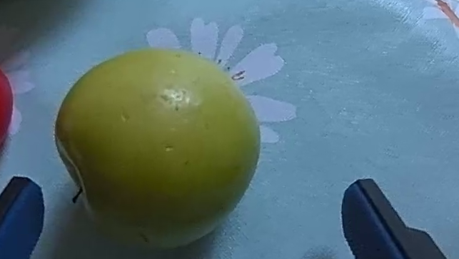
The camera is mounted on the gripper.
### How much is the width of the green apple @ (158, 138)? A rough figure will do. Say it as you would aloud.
five centimetres

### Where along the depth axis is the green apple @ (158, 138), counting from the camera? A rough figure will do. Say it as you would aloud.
ten centimetres

